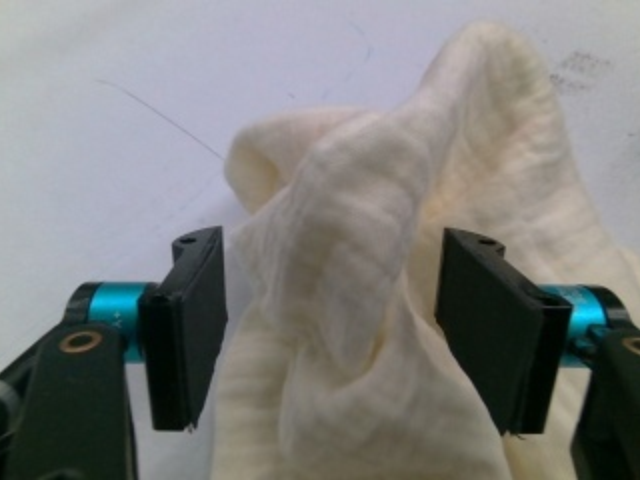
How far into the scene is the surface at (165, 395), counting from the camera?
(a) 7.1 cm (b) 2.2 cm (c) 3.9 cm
a
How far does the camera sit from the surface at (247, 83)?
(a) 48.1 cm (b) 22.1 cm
b
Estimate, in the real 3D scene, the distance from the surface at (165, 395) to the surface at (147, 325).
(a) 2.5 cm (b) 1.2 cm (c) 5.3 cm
b
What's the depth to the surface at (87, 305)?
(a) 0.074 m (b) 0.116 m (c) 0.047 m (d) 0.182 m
a
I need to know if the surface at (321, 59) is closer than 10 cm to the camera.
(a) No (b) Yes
a
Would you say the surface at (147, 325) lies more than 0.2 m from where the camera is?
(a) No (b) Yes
a
